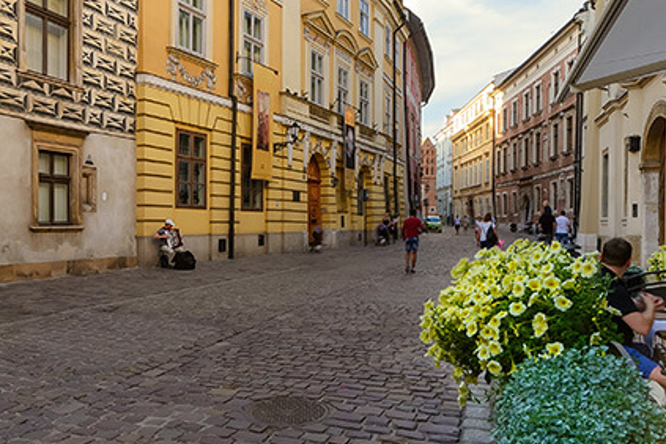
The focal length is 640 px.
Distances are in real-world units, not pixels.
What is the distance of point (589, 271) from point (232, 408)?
295 centimetres

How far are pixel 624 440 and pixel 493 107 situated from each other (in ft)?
201

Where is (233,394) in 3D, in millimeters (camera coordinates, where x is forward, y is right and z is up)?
(5253, -831, -1406)

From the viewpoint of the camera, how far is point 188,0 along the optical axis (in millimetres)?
17244

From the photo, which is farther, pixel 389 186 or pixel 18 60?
pixel 389 186

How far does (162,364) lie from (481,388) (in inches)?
120

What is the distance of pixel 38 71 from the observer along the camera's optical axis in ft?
41.4

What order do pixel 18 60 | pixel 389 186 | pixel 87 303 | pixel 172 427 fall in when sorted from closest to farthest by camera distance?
pixel 172 427, pixel 87 303, pixel 18 60, pixel 389 186

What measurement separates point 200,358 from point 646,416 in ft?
16.5

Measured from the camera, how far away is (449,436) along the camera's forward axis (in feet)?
14.8

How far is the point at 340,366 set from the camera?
20.8 ft

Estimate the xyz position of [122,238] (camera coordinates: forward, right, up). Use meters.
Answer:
(14.90, -5.09, -0.38)

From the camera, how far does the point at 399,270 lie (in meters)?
17.6

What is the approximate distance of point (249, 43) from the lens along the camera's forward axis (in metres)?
20.4

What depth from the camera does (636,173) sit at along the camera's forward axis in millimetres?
15794

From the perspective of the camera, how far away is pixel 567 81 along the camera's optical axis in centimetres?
506

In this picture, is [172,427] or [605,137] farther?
[605,137]

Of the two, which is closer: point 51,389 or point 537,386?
point 537,386

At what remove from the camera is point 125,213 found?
15004mm

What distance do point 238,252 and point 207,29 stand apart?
6765mm

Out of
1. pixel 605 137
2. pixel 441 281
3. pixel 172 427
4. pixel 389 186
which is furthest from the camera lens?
pixel 389 186

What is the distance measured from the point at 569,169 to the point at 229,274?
1009 inches

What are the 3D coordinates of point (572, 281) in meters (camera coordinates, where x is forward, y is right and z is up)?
(2.97, 1.06, -0.26)
